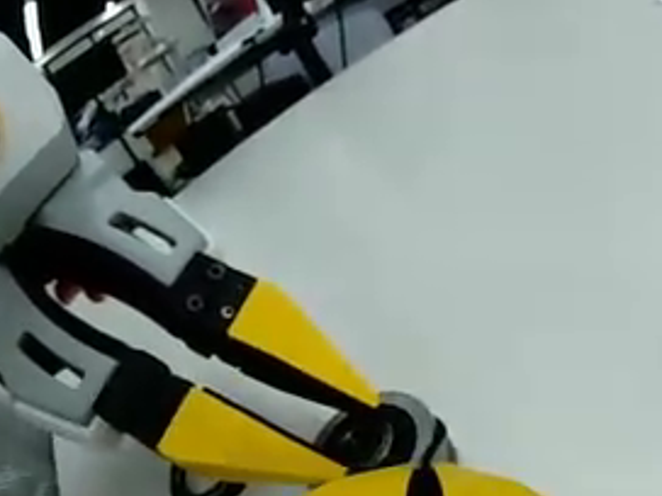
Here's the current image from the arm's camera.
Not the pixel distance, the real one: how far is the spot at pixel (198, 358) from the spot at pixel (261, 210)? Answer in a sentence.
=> From the spot at pixel (198, 358) to the spot at pixel (261, 210) it is 15.1 cm.
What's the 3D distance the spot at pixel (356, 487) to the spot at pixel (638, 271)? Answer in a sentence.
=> The vector from the spot at pixel (356, 487) to the spot at pixel (638, 271) has a length of 12.4 cm.
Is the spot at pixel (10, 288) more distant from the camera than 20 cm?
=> No
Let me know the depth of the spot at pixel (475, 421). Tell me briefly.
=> The spot at pixel (475, 421) sits 14.8 cm from the camera.
